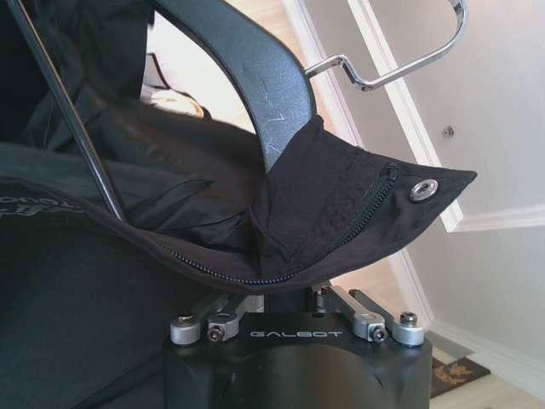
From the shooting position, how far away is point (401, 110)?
2.542 metres

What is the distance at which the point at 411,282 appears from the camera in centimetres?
332.5

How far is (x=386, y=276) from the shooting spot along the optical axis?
3.361 meters

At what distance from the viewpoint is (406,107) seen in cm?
253.5

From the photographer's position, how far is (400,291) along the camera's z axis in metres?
3.338
